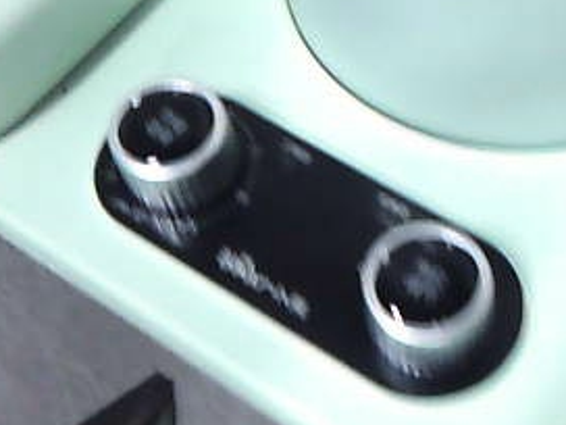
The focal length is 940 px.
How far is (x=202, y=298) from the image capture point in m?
0.26

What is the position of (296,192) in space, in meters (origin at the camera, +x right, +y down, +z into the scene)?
(0.004, -0.006, 0.271)

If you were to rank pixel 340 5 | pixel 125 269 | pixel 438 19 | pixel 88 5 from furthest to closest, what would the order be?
pixel 88 5, pixel 125 269, pixel 340 5, pixel 438 19

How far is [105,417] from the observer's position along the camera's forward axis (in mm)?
111

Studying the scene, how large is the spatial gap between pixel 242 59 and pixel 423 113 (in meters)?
0.07

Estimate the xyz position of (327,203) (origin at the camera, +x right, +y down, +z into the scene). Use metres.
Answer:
(0.013, -0.003, 0.268)

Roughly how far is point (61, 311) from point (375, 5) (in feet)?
0.53

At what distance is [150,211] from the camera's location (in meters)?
0.28

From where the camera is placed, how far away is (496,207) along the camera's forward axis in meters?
0.26

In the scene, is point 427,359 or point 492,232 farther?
point 492,232

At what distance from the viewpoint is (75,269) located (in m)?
0.27

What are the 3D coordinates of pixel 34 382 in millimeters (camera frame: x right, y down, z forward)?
(-79, 55, 317)

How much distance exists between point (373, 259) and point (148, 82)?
0.336 feet

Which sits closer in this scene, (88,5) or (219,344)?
(219,344)

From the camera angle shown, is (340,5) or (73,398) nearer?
(340,5)

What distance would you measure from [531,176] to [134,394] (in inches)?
6.91

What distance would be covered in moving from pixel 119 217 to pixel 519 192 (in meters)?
0.11

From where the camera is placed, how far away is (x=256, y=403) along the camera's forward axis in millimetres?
254

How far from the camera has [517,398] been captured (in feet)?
0.77

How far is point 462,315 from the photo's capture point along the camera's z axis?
0.23 metres

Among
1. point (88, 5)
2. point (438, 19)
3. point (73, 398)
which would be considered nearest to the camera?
point (438, 19)

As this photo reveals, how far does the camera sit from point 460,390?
0.24 metres

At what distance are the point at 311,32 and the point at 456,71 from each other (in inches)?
2.30
